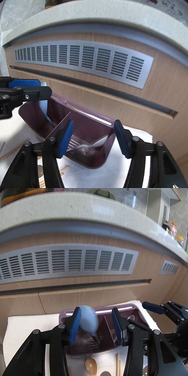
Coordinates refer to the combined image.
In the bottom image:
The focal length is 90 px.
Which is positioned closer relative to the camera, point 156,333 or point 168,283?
point 156,333

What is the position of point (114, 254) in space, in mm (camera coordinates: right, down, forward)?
(51, -71, 216)

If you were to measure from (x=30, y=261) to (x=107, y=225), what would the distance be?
18.8 centimetres

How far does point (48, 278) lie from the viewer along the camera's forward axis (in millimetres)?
197

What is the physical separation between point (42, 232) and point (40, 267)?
0.078m

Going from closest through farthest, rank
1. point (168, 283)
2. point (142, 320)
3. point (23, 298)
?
point (142, 320) → point (23, 298) → point (168, 283)

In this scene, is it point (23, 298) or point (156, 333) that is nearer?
point (156, 333)

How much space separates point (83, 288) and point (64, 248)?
0.409 feet

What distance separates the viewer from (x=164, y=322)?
1.819ft

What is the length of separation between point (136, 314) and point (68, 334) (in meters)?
0.176

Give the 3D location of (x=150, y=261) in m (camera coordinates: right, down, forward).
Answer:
(0.204, -0.078, 0.271)

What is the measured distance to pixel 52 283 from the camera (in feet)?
0.683

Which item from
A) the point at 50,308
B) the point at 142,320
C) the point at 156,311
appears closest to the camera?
the point at 156,311

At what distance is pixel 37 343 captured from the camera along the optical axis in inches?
1.94

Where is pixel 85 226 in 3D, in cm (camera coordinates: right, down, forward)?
(-1.8, -11.4, 15.7)

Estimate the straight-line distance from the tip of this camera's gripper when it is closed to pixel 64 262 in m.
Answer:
0.124

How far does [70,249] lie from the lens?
0.582ft

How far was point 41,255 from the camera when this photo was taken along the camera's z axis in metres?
0.162

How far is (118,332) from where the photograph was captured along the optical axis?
2.97 inches

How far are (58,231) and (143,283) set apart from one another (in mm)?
356

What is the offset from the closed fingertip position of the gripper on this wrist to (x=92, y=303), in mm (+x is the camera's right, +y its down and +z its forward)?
(-7, 32, 162)

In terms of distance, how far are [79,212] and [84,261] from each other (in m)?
0.112

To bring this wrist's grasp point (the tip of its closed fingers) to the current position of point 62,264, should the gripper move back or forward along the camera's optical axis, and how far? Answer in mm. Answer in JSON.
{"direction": "forward", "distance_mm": 62}

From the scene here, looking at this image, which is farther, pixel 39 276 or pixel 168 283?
pixel 168 283

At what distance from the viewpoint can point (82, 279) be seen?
0.230 m

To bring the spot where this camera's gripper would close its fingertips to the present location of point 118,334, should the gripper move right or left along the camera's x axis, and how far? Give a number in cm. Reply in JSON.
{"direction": "right", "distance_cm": 2.1}

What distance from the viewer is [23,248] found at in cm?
13.5
